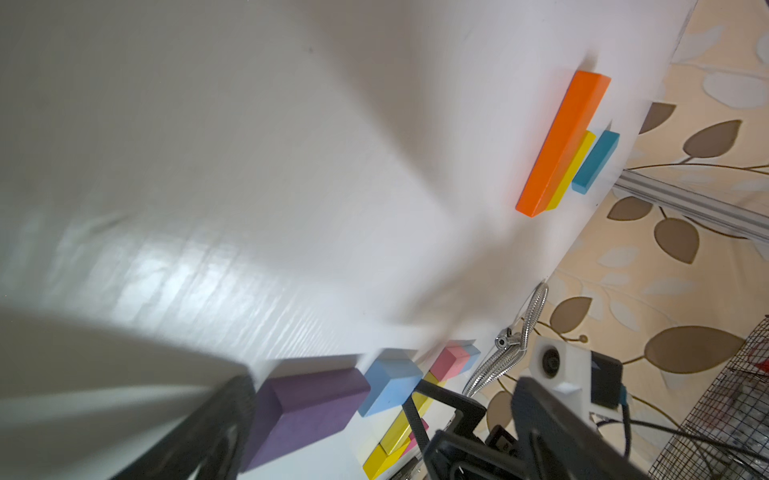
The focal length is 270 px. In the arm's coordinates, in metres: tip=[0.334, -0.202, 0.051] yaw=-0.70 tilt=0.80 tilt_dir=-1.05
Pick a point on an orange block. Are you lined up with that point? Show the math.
Orange block: at (588, 85)
Where the gripper would land, going straight down: (328, 326)
Offset right in the image: about 0.185 m
Offset up in the image: about 0.059 m
Image right, in the arm's axes = (cos(yaw), sin(yaw)) = (cos(-0.70), sin(-0.70)) = (0.765, -0.644)
Image up, in the arm's axes = (-sin(yaw), cos(yaw)) = (0.644, 0.765)
Move = offset right * image right + offset up * image up = 0.185 * (0.765, -0.644) + 0.059 * (0.644, 0.765) = (0.180, -0.074) m
New position = tip + move = (0.334, -0.202) + (0.180, -0.074) = (0.514, -0.276) m
Length of the move = sqrt(0.180^2 + (-0.074)^2) = 0.195 m
Lined up (within 0.02 m)? 0.195 >= 0.02, so no
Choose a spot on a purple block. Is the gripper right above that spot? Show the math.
Purple block: at (308, 405)
Where the gripper would land, going straight down: (328, 326)
Offset right in the image: about -0.021 m
Offset up in the image: about -0.015 m
Image right, in the arm's axes = (cos(yaw), sin(yaw)) = (cos(-0.70), sin(-0.70)) = (0.765, -0.644)
Image up, in the arm's axes = (-sin(yaw), cos(yaw)) = (0.644, 0.765)
Move = offset right * image right + offset up * image up = -0.021 * (0.765, -0.644) + (-0.015) * (0.644, 0.765) = (-0.026, 0.002) m
New position = tip + move = (0.334, -0.202) + (-0.026, 0.002) = (0.308, -0.200) m
Length of the move = sqrt((-0.026)^2 + 0.002^2) = 0.026 m
Lined up (within 0.02 m)? 0.026 >= 0.02, so no
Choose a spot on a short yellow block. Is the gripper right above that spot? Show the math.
Short yellow block: at (399, 432)
Where the gripper would land, going straight down: (328, 326)
Offset right in the image: about 0.041 m
Offset up in the image: about -0.216 m
Image right, in the arm's axes = (cos(yaw), sin(yaw)) = (cos(-0.70), sin(-0.70)) = (0.765, -0.644)
Image up, in the arm's axes = (-sin(yaw), cos(yaw)) = (0.644, 0.765)
Move = offset right * image right + offset up * image up = 0.041 * (0.765, -0.644) + (-0.216) * (0.644, 0.765) = (-0.108, -0.192) m
New position = tip + move = (0.334, -0.202) + (-0.108, -0.192) = (0.226, -0.394) m
Length of the move = sqrt((-0.108)^2 + (-0.192)^2) = 0.220 m
Lined up (within 0.02 m)? 0.220 >= 0.02, so no
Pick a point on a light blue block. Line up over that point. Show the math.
Light blue block: at (604, 147)
Where the gripper would land, going straight down: (328, 326)
Offset right in the image: about 0.335 m
Offset up in the image: about -0.019 m, ignoring height (the point only appears above the landing spot because of the viewpoint)
Image right, in the arm's axes = (cos(yaw), sin(yaw)) = (cos(-0.70), sin(-0.70)) = (0.765, -0.644)
Image up, in the arm's axes = (-sin(yaw), cos(yaw)) = (0.644, 0.765)
Move = offset right * image right + offset up * image up = 0.335 * (0.765, -0.644) + (-0.019) * (0.644, 0.765) = (0.244, -0.230) m
New position = tip + move = (0.334, -0.202) + (0.244, -0.230) = (0.578, -0.432) m
Length of the move = sqrt(0.244^2 + (-0.230)^2) = 0.335 m
Already lined up (within 0.02 m)? 0.335 >= 0.02, so no
